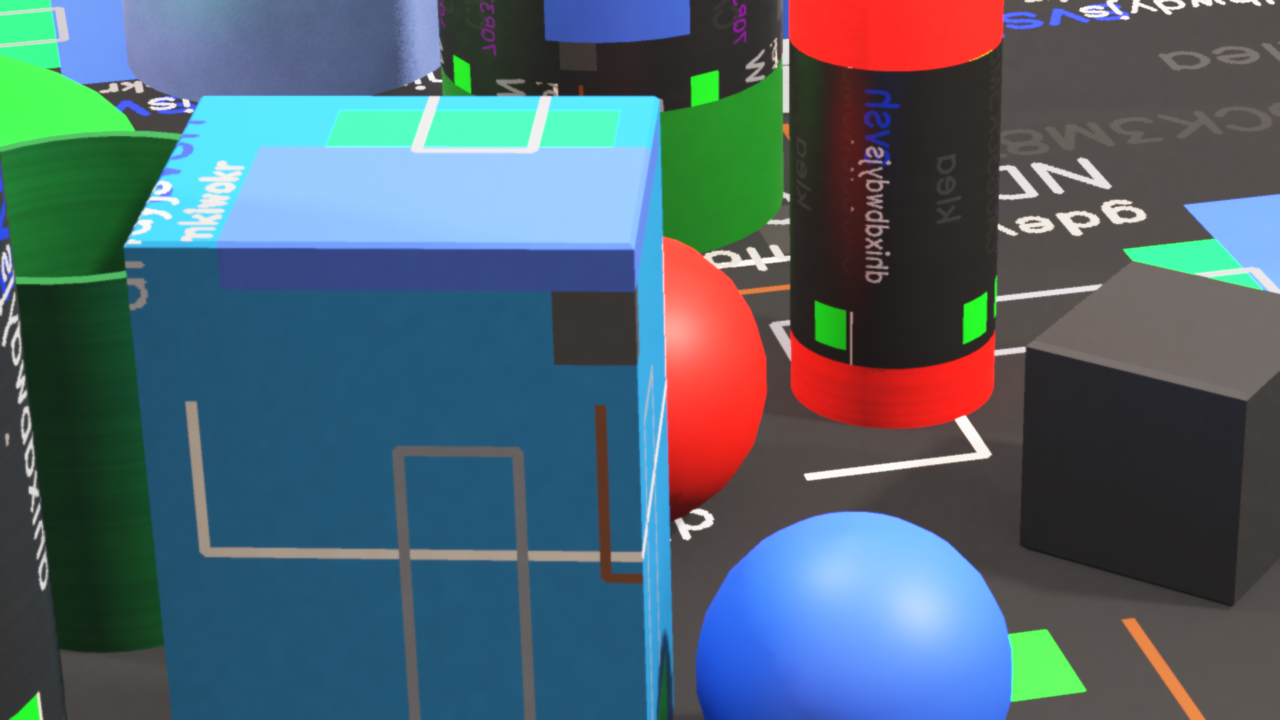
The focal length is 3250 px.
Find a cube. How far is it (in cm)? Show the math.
Pixel: (1157, 433)
Opposite edges: (1148, 582), (1158, 266)
Apparent size = sqrt((1158 - 1148)**2 + (582 - 266)**2) = 316 px
True size ~ 6.9 cm
Depth = focal length * true size / apparent size = 3250 * 6.9 / 316 = 71.0 cm
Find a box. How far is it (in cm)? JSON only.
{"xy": [408, 408], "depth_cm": 52.7}
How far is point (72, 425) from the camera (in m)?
0.62
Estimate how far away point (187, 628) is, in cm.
54.8
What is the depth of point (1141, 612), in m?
0.66
